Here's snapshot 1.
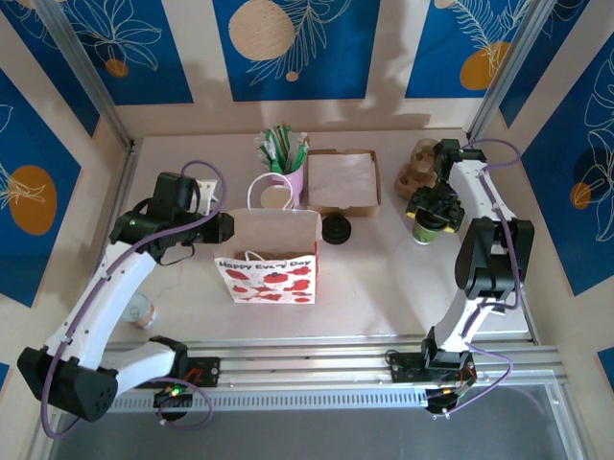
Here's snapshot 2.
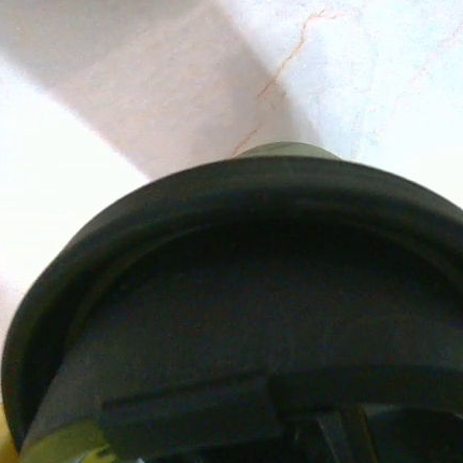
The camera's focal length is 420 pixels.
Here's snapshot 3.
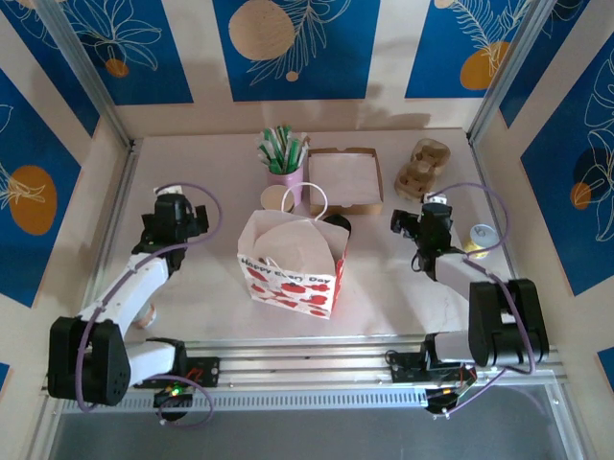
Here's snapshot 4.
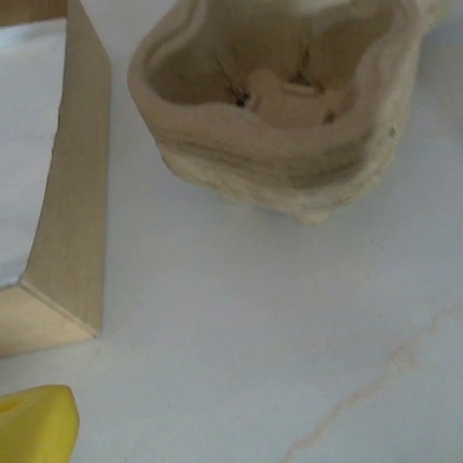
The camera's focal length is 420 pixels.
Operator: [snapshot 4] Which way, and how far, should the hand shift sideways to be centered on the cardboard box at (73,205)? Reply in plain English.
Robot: The lateral offset of the cardboard box at (73,205) from the gripper fingertips is 4 inches to the left.
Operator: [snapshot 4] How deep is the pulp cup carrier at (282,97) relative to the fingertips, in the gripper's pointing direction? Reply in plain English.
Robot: Along where the gripper points, the separation between its tips and the pulp cup carrier at (282,97) is 5 inches.
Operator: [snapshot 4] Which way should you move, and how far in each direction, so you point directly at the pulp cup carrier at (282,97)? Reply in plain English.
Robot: In its own frame, the gripper should go toward the pulp cup carrier at (282,97) by 0 inches to the left and 2 inches up.
